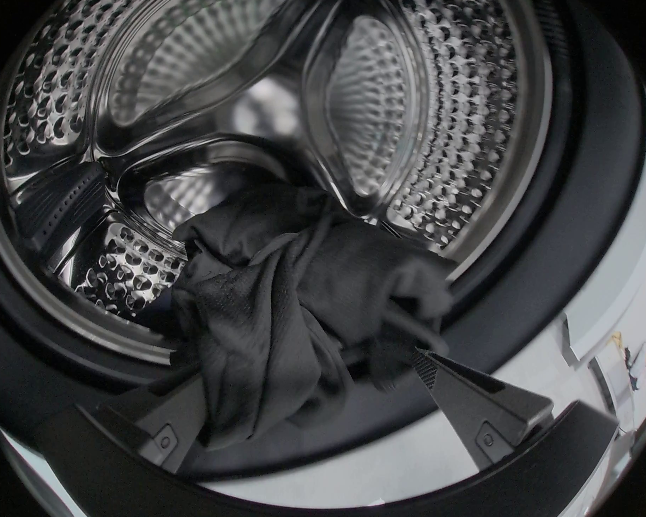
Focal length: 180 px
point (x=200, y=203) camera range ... 23.2 cm
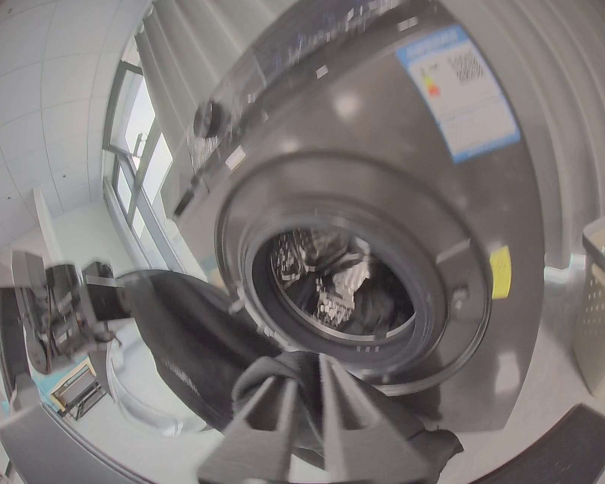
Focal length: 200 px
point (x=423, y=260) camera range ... 18.6 cm
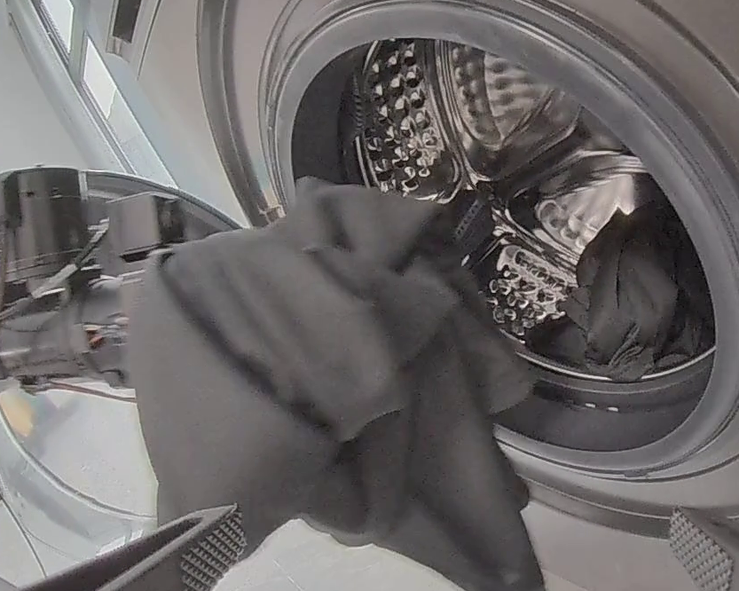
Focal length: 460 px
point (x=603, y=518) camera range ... 30.7 cm
